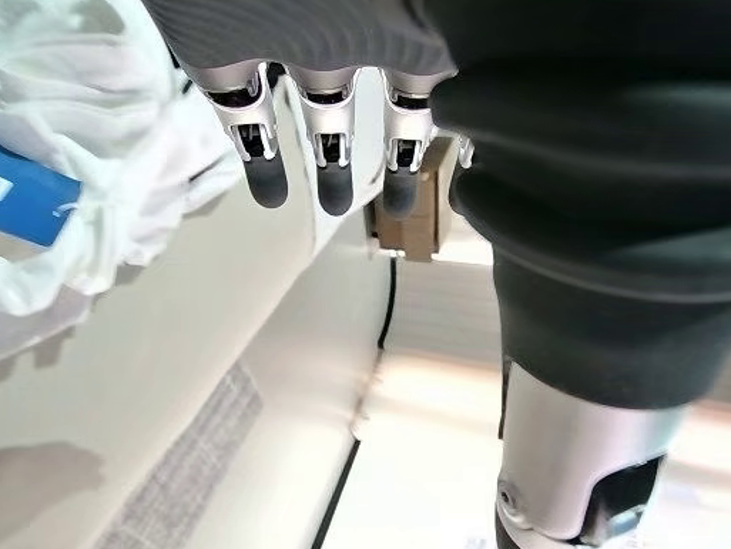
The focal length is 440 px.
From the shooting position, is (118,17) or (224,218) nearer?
(118,17)

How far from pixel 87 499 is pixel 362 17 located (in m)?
0.499

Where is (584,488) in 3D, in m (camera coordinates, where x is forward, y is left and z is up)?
(0.095, -0.047, -0.046)

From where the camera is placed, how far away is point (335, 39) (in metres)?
0.083

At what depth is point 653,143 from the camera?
51 mm

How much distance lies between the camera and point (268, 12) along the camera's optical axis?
0.080 meters

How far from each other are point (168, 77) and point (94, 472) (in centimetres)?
35.5

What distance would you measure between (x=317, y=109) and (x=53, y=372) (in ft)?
1.060

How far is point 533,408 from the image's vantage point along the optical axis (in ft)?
0.305

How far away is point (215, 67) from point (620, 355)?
102mm

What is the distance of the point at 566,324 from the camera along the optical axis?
7.4cm

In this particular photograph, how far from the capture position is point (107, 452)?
416 mm

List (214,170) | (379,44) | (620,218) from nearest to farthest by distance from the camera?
(620,218), (379,44), (214,170)

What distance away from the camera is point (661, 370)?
0.072m

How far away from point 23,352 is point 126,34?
0.746 feet

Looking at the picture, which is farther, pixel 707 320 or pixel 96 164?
pixel 96 164

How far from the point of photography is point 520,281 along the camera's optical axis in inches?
2.99

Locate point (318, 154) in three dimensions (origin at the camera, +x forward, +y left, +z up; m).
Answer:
(0.176, 0.018, 0.046)

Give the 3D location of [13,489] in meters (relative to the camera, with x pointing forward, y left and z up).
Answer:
(0.336, 0.276, -0.169)

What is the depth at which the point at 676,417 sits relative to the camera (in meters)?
0.084

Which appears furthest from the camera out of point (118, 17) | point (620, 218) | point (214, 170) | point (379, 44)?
point (214, 170)

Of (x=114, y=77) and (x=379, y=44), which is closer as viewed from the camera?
(x=379, y=44)

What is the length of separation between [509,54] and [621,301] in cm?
3.8
